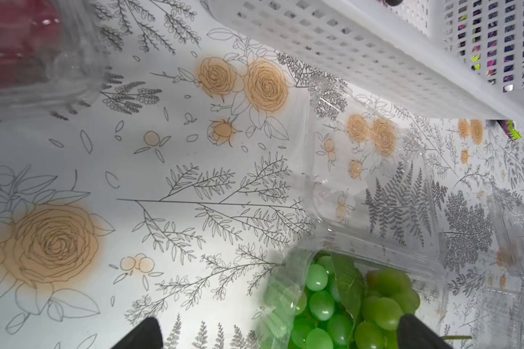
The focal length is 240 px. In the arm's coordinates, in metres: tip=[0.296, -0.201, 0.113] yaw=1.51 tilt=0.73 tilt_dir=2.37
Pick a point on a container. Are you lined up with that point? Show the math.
Container: pixel (15, 57)
Going straight down, the gripper lands at: (210, 269)
Offset right in the picture ≈ -0.090 m
Offset up in the picture ≈ 0.098 m
Picture right, in the arm's axes = (cos(yaw), sin(yaw)) = (cos(1.51), sin(1.51)) = (0.061, 0.998)
Picture up, in the arm's axes = (-sin(yaw), cos(yaw)) = (-0.998, 0.061)
Move = offset right * picture right + offset up * picture up = -0.090 * (0.061, 0.998) + 0.098 * (-0.998, 0.061) = (-0.103, -0.084) m
Target = tip + move = (0.296, -0.201) + (-0.103, -0.084) = (0.193, -0.285) m
Distance to move = sqrt((-0.103)^2 + (-0.084)^2) = 0.133 m
Lined up (within 0.02 m)? 0.133 >= 0.02, so no
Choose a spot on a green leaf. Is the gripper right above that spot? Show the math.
Green leaf: pixel (353, 303)
Going straight down, the gripper lands at: (210, 269)
Offset right in the picture ≈ 0.092 m
Offset up in the picture ≈ -0.023 m
Picture right, in the arm's axes = (cos(yaw), sin(yaw)) = (cos(1.51), sin(1.51)) = (0.061, 0.998)
Picture up, in the arm's axes = (-sin(yaw), cos(yaw)) = (-0.998, 0.061)
Move = offset right * picture right + offset up * picture up = 0.092 * (0.061, 0.998) + (-0.023) * (-0.998, 0.061) = (0.029, 0.090) m
Target = tip + move = (0.296, -0.201) + (0.029, 0.090) = (0.325, -0.111) m
Distance to move = sqrt(0.029^2 + 0.090^2) = 0.095 m
Lined up (within 0.02 m)? 0.095 >= 0.02, so no
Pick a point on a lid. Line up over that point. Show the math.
Lid: pixel (370, 182)
Going straight down, the gripper lands at: (210, 269)
Offset right in the picture ≈ 0.167 m
Offset up in the picture ≈ 0.065 m
Picture right, in the arm's axes = (cos(yaw), sin(yaw)) = (cos(1.51), sin(1.51)) = (0.061, 0.998)
Picture up, in the arm's axes = (-sin(yaw), cos(yaw)) = (-0.998, 0.061)
Move = offset right * picture right + offset up * picture up = 0.167 * (0.061, 0.998) + 0.065 * (-0.998, 0.061) = (-0.055, 0.171) m
Target = tip + move = (0.296, -0.201) + (-0.055, 0.171) = (0.241, -0.030) m
Distance to move = sqrt((-0.055)^2 + 0.171^2) = 0.180 m
Lined up to begin with (within 0.02 m)? 0.180 >= 0.02, so no
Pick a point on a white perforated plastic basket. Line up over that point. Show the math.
White perforated plastic basket: pixel (495, 12)
Going straight down, the gripper lands at: (210, 269)
Offset right in the picture ≈ 0.290 m
Offset up in the picture ≈ 0.241 m
Picture right, in the arm's axes = (cos(yaw), sin(yaw)) = (cos(1.51), sin(1.51)) = (0.061, 0.998)
Picture up, in the arm's axes = (-sin(yaw), cos(yaw)) = (-0.998, 0.061)
Move = offset right * picture right + offset up * picture up = 0.290 * (0.061, 0.998) + 0.241 * (-0.998, 0.061) = (-0.223, 0.304) m
Target = tip + move = (0.296, -0.201) + (-0.223, 0.304) = (0.073, 0.103) m
Distance to move = sqrt((-0.223)^2 + 0.304^2) = 0.377 m
Lined up to begin with (within 0.02 m)? 0.377 >= 0.02, so no
